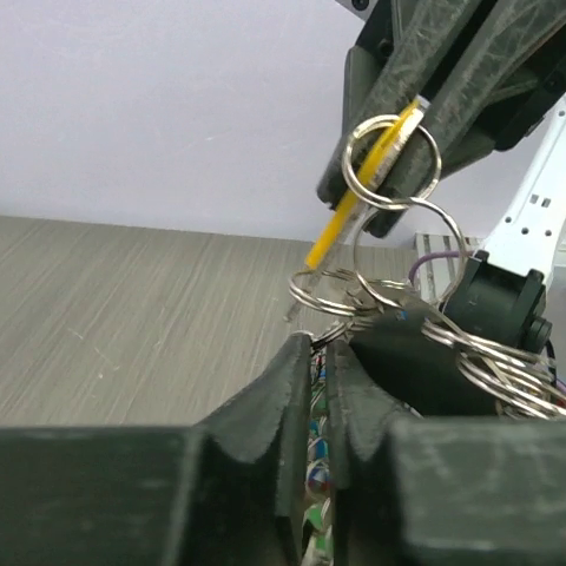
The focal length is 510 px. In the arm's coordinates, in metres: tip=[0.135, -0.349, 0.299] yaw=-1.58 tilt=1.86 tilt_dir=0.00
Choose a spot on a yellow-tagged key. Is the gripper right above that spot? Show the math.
Yellow-tagged key: at (359, 193)
Where the gripper would land: below the image
Error right in the image ~ 0.009 m
Error up in the image ~ -0.020 m (as if seen from straight overhead; perspective puts the point's pixel above the landing spot)
Image right, in the arm's axes = (cos(yaw), sin(yaw)) = (cos(-1.58), sin(-1.58)) = (-0.009, -1.000)
Image up, in the arm's axes = (-sin(yaw), cos(yaw)) = (1.000, -0.009)
Move = error right * image right + error up * image up = 0.009 * (-0.009, -1.000) + (-0.020) * (1.000, -0.009) = (-0.020, -0.009) m
New position = tip + move = (0.135, -0.349) + (-0.020, -0.009) = (0.115, -0.358) m
Distance to move = sqrt((-0.020)**2 + (-0.009)**2) = 0.022 m
Lined up (within 0.02 m)? 0.022 >= 0.02, so no
